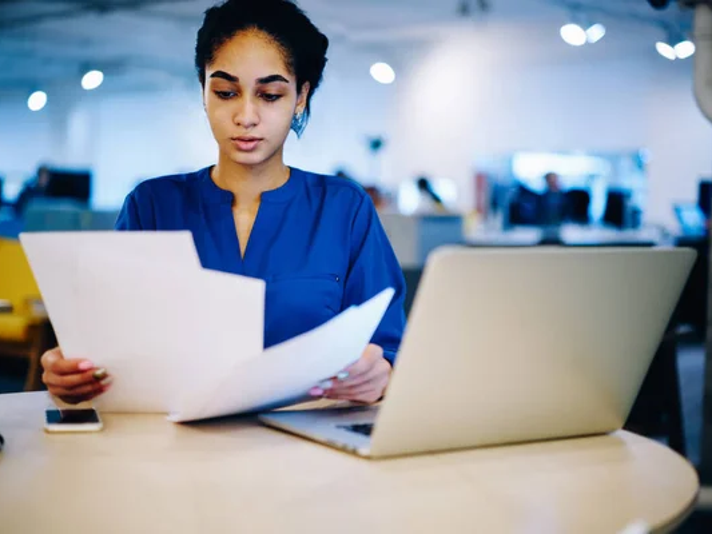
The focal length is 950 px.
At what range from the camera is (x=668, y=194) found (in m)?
12.4

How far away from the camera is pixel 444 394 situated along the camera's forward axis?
3.41 ft

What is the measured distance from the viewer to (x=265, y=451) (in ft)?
3.73

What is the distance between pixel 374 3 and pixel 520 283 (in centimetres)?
1051

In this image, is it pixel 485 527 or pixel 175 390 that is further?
pixel 175 390

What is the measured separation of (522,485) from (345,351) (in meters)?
0.29

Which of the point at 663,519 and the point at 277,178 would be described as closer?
the point at 663,519

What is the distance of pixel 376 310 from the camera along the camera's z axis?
1135 mm

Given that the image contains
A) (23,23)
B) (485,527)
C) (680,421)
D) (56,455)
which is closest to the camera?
(485,527)

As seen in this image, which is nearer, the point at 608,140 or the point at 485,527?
the point at 485,527

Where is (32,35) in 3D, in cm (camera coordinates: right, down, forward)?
(-486, -348, 1432)

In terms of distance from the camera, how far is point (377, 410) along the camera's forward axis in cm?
139

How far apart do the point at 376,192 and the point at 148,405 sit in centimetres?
850

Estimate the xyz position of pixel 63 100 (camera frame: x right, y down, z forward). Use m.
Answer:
(-5.56, -3.16, 18.11)

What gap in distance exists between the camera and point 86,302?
1.15 metres

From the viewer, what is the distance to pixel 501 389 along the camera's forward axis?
3.58 feet

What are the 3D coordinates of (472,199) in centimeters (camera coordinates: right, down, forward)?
(164, -95, 1343)

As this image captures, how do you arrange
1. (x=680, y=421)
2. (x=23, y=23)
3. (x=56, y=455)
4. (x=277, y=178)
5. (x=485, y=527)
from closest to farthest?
(x=485, y=527)
(x=56, y=455)
(x=277, y=178)
(x=680, y=421)
(x=23, y=23)

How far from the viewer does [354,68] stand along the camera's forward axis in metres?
15.1

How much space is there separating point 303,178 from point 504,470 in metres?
0.83

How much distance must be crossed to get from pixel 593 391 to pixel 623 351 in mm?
64

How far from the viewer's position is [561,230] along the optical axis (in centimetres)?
1050

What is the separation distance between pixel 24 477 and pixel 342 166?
14.4 m
